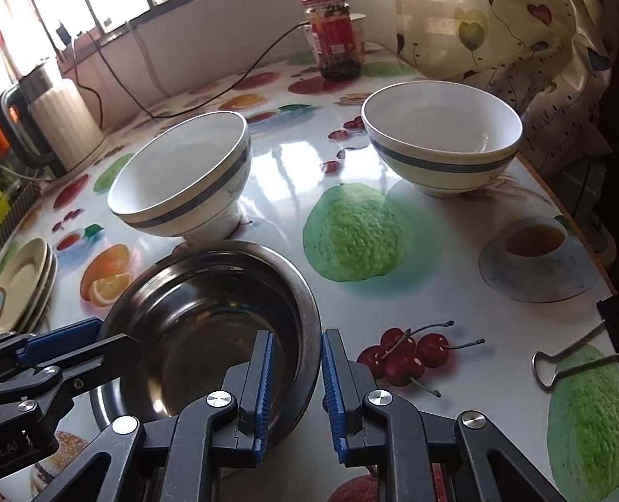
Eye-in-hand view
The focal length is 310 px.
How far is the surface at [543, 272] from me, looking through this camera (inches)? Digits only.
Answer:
5.9
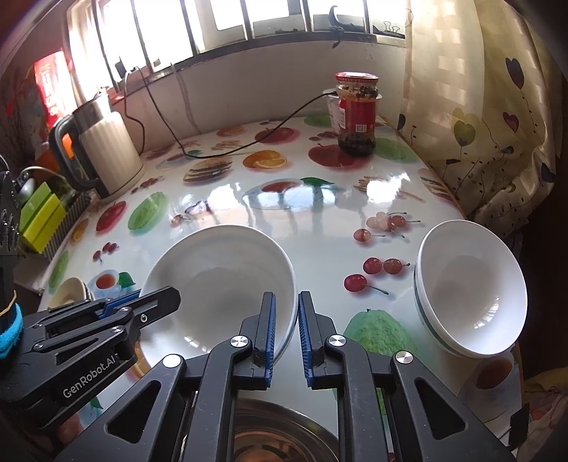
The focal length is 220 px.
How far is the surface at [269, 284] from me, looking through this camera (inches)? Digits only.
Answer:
5.6
